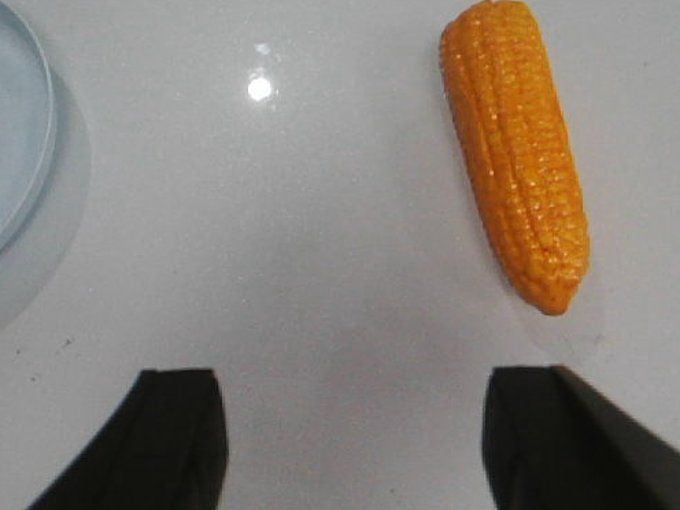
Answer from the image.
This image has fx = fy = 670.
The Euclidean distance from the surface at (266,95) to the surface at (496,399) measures 0.257 m.
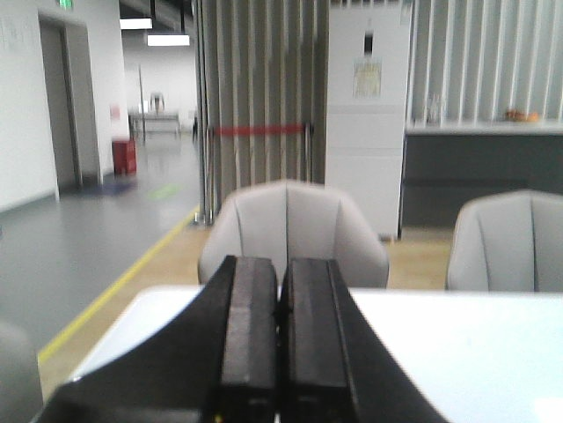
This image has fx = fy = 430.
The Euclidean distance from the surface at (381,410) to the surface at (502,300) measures 0.936 m.
